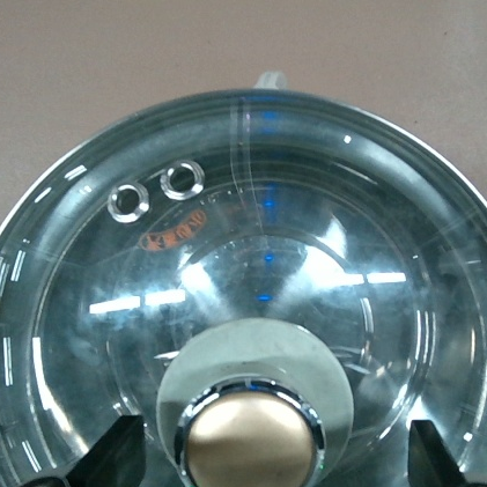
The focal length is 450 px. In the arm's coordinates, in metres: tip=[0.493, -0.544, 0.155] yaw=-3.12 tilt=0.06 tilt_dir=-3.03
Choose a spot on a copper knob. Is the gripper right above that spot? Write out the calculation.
Copper knob: at (251, 456)
Going straight down, the gripper lands at: (277, 442)
Gap right in the image: about -0.007 m
Gap up in the image: about 0.012 m, after correcting for the viewing angle (in raw pixels, the point is below the landing spot)
Image right, in the arm's axes = (cos(yaw), sin(yaw)) = (cos(-3.12), sin(-3.12)) = (-1.000, -0.022)
Image up, in the arm's axes = (-sin(yaw), cos(yaw)) = (0.022, -1.000)
Move = gap right * image right + gap up * image up = -0.007 * (-1.000, -0.022) + 0.012 * (0.022, -1.000) = (0.007, -0.012) m
Goal = tip + move = (0.493, -0.544) + (0.007, -0.012) = (0.500, -0.556) m
Length of the move = sqrt(0.007^2 + (-0.012)^2) = 0.014 m
Lined up (within 0.02 m)? 0.014 < 0.02, so yes
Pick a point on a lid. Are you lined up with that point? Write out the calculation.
Lid: at (279, 257)
Going straight down, the gripper lands at: (277, 442)
Gap right in the image: about 0.002 m
Gap up in the image: about 0.068 m
Image right, in the arm's axes = (cos(yaw), sin(yaw)) = (cos(-3.12), sin(-3.12)) = (-1.000, -0.022)
Image up, in the arm's axes = (-sin(yaw), cos(yaw)) = (0.022, -1.000)
Move = gap right * image right + gap up * image up = 0.002 * (-1.000, -0.022) + 0.068 * (0.022, -1.000) = (-0.001, -0.068) m
Goal = tip + move = (0.493, -0.544) + (-0.001, -0.068) = (0.492, -0.612) m
Length of the move = sqrt((-0.001)^2 + (-0.068)^2) = 0.068 m
Lined up (within 0.02 m)? 0.068 >= 0.02, so no
